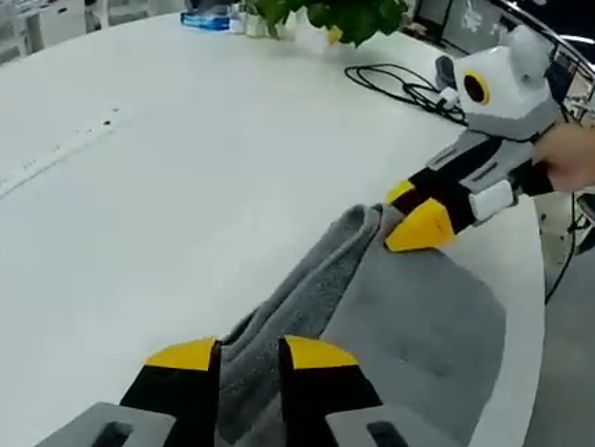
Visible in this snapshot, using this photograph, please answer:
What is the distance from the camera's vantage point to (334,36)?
0.557m

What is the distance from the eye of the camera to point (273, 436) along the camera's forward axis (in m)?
0.108

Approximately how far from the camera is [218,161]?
0.296 meters

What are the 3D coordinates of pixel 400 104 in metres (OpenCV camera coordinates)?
(0.206, -0.226, 0.518)

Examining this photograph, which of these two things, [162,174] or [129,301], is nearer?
[129,301]

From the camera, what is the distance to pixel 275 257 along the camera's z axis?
0.235m

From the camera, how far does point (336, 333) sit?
16.2 cm

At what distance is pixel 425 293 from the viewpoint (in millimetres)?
184

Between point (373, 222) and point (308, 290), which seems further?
point (373, 222)

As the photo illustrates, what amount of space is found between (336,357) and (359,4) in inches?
25.28

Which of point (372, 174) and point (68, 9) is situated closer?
point (372, 174)

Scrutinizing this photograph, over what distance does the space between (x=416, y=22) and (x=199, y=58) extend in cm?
702.7

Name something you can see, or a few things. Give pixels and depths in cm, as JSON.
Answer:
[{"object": "grey towel", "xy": [412, 313], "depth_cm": 17.5}, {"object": "white table", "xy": [108, 231], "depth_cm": 21.1}]

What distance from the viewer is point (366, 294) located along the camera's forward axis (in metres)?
0.180

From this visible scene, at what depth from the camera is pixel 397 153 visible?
1.267 feet

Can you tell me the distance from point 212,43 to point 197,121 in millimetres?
368

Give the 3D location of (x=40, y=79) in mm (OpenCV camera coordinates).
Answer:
(-503, -282, 361)

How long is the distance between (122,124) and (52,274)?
8.62 inches
